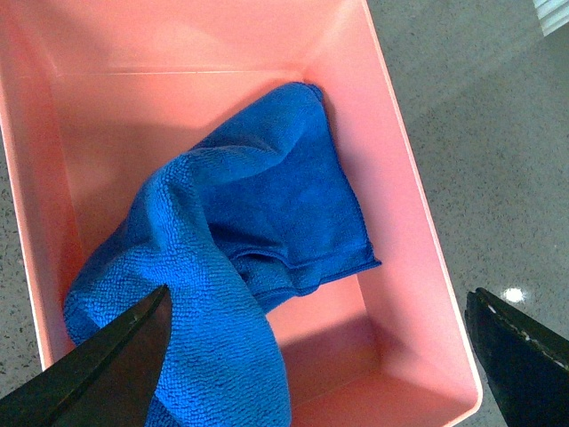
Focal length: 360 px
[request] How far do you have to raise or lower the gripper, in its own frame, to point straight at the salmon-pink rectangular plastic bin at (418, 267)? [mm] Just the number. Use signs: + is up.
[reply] -82
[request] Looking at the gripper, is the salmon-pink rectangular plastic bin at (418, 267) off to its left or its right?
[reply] right
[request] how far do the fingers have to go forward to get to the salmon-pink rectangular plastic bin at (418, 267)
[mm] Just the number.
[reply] 119
